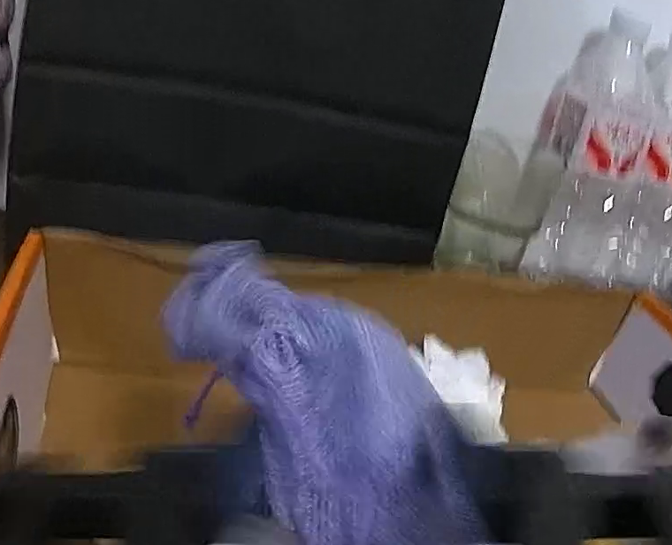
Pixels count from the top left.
How far does the surface at (0, 523) lie from the point of view of this shot?
Options: 7.7 cm | 13.7 cm | 43.5 cm | 24.4 cm
Answer: 7.7 cm
If you stretched a string from the surface at (148, 200) straight to the surface at (0, 523), how long would it be?
Options: 29.6 cm | 42.4 cm
Answer: 29.6 cm
How far back from the lens is the surface at (297, 126)?
Options: 75.5 cm | 35.1 cm | 162.2 cm | 16.3 cm
Answer: 35.1 cm
does the camera sit more than 15 cm from the surface at (291, 69)
Options: Yes | No
Answer: Yes
What's the distance from my viewpoint to the surface at (148, 200)?
Options: 158.3 cm | 35.7 cm | 333.3 cm | 75.2 cm
Answer: 35.7 cm
